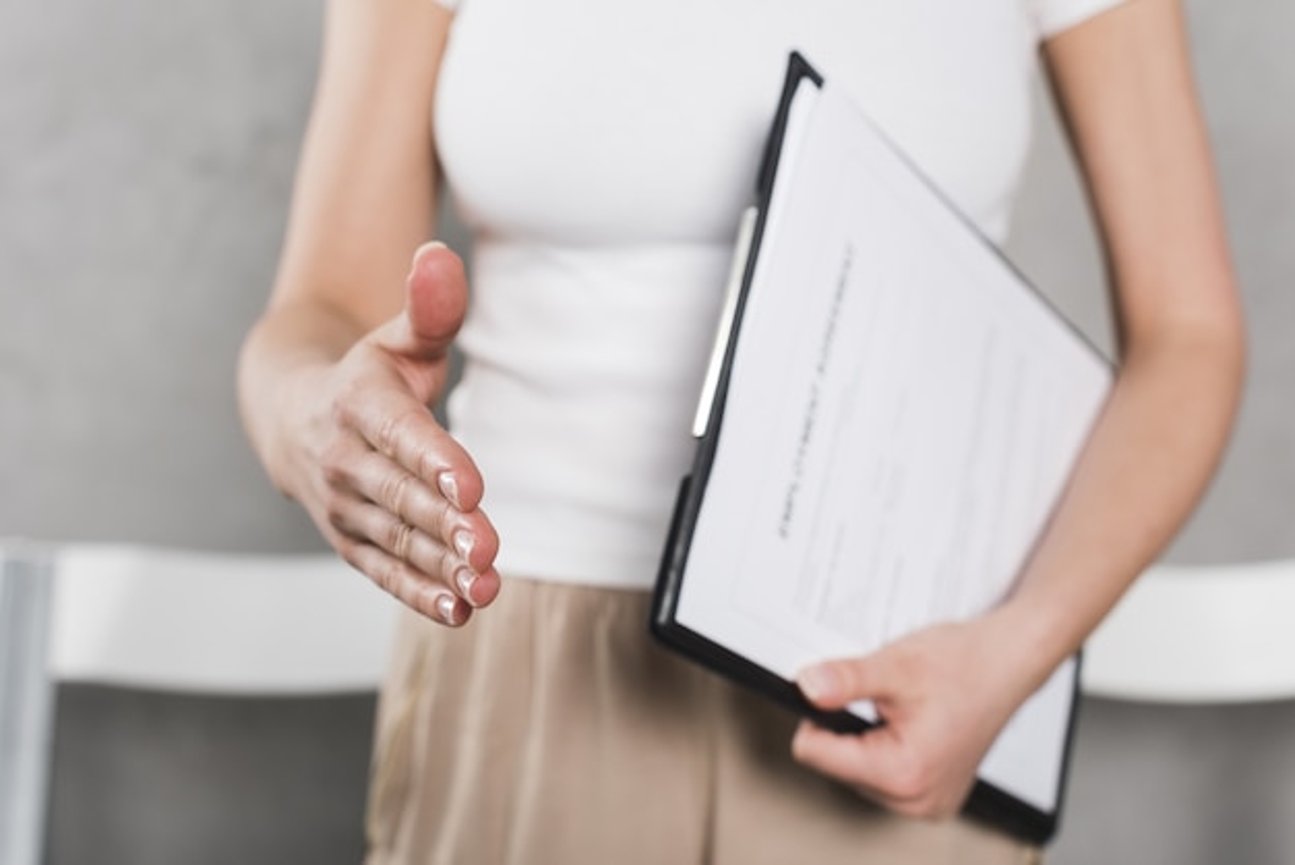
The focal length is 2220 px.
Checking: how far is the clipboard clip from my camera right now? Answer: ~82.8 cm
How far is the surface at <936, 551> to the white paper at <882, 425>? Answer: ~6.8 cm
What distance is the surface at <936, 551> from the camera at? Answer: ~93.0 cm
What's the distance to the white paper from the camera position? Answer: ~89.7 cm
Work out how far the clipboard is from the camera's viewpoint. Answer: ~84.1 cm
